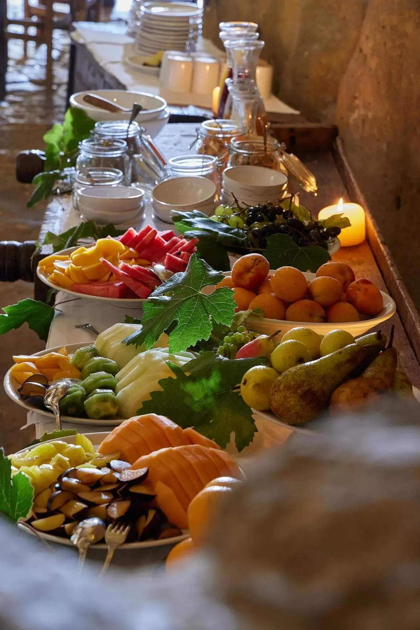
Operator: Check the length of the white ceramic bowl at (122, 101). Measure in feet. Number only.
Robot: 0.8
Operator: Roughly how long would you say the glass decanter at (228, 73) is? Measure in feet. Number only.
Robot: 0.8
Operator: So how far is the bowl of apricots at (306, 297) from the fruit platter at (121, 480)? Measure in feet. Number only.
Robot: 1.6
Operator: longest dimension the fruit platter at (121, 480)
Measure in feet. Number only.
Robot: 1.0
